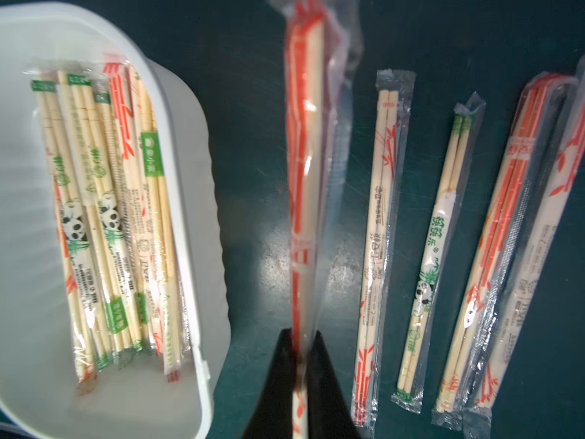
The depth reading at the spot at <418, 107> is 151 millimetres.
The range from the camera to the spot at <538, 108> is 141 millimetres.
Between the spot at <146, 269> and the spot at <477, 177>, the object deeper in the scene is the spot at <146, 269>.
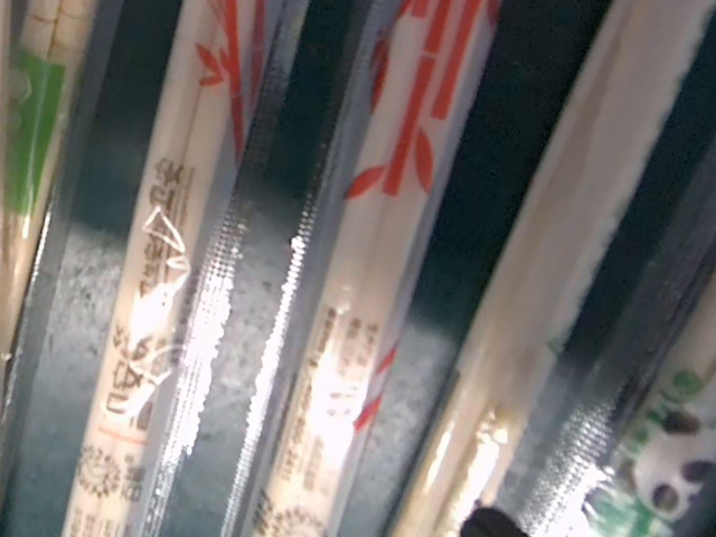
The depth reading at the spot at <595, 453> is 141 millimetres.
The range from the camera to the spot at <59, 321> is 133 millimetres.
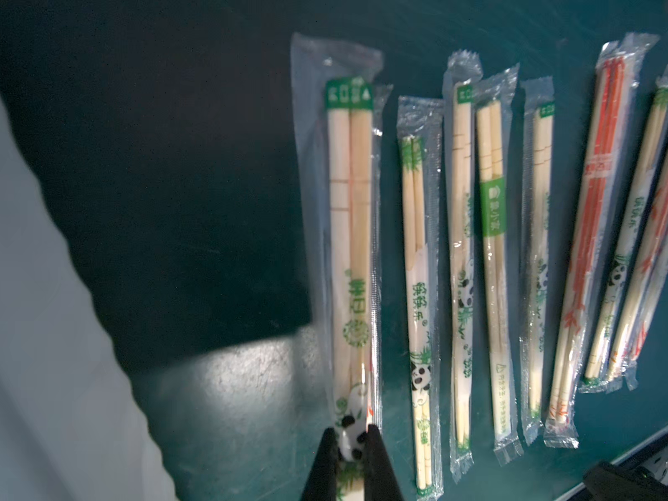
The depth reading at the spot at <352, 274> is 77 millimetres.
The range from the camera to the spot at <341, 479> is 79 millimetres.
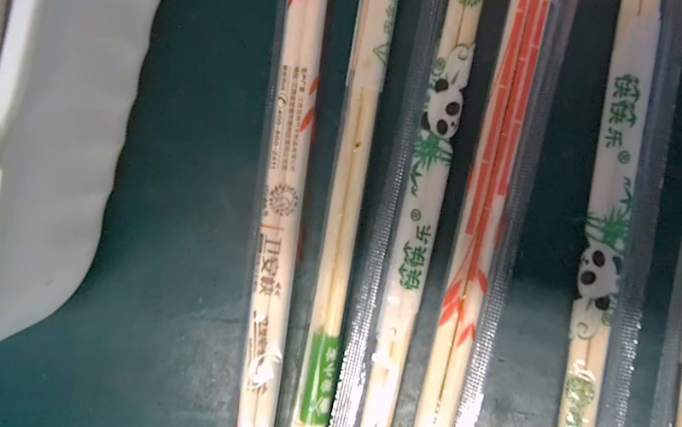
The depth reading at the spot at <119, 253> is 208 millimetres.
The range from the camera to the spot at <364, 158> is 179 millimetres.
